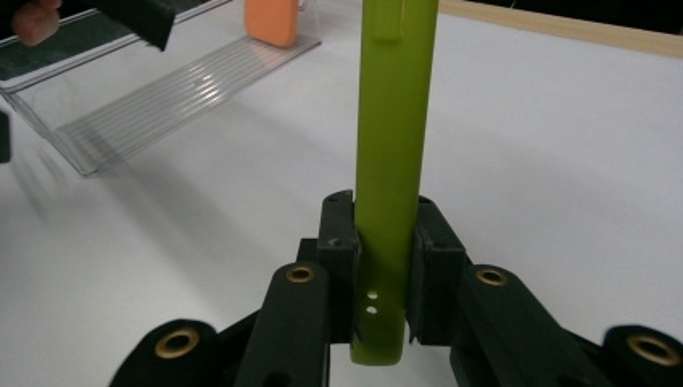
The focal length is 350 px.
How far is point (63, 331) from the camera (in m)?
0.17
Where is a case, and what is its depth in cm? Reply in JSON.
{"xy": [392, 152], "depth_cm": 7.9}
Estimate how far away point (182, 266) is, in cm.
19.2
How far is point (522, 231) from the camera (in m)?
0.18
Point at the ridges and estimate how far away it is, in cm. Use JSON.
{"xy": [173, 89], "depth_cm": 32.9}
